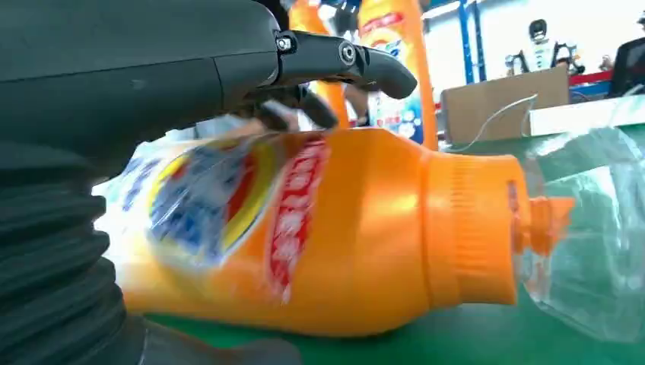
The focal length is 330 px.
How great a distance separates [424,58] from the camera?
0.410 m

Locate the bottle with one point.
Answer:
[327,229]

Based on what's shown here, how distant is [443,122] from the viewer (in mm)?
647

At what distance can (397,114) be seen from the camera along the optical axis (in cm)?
40.8
